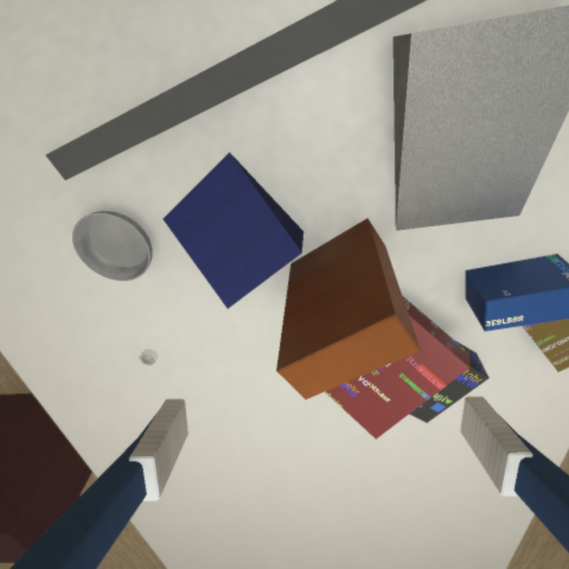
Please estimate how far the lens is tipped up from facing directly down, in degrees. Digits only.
34
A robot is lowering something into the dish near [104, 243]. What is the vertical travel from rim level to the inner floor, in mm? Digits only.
11
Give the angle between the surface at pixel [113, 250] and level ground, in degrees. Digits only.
0
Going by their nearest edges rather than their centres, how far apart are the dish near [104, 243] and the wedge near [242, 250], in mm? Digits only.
15
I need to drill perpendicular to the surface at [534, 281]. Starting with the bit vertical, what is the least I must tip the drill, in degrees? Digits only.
90
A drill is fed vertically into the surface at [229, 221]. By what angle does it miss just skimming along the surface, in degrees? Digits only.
66
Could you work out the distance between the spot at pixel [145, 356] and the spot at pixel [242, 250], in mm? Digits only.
152
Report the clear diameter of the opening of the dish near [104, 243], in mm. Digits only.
50
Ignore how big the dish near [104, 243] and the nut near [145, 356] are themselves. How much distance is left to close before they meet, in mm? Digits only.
81
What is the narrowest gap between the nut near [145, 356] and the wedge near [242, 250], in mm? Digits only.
109
